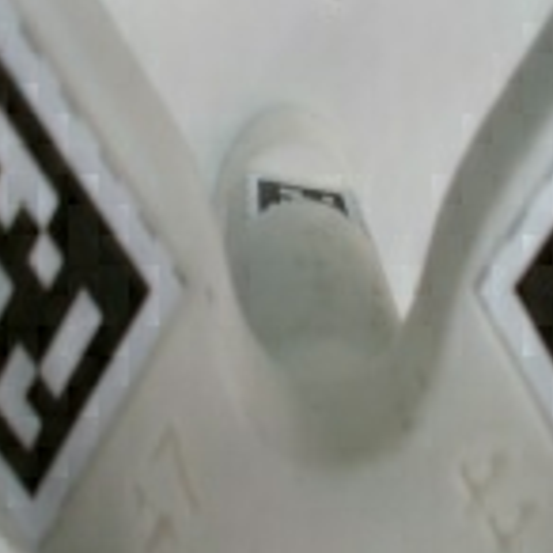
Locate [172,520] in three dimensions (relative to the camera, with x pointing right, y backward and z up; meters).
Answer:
(-0.012, -0.068, -0.016)

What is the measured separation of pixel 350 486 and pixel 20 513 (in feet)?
0.12

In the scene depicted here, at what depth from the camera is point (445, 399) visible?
65 millimetres

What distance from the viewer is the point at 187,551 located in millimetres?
70

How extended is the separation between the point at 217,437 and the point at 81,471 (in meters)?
0.01

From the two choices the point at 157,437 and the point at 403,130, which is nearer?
the point at 157,437

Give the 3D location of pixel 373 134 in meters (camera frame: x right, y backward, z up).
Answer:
(0.028, -0.174, 0.023)

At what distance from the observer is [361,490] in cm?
6.8

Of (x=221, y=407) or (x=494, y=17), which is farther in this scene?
(x=494, y=17)

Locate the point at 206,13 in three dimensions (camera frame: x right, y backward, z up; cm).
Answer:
(-1.9, -16.5, 4.1)

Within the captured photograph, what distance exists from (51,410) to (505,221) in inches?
1.92

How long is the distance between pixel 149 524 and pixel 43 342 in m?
0.02

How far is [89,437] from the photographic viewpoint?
6.6 centimetres

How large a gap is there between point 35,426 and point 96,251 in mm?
14

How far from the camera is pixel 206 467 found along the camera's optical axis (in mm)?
67

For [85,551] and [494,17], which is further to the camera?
[494,17]

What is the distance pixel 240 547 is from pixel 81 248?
2.6 centimetres

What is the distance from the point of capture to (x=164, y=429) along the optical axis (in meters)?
0.07

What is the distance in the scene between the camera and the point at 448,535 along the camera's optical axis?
0.07 meters

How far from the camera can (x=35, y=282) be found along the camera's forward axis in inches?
2.41

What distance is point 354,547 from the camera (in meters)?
0.07
